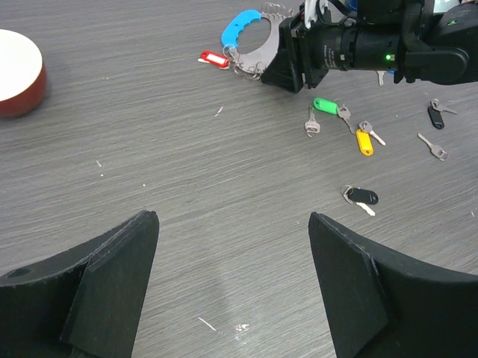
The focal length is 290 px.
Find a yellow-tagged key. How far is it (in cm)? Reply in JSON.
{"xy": [364, 141], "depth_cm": 46.3}
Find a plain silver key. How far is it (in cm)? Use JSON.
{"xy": [437, 151], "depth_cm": 48.2}
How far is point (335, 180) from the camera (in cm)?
43.1
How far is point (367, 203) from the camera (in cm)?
42.0
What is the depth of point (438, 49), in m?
0.28
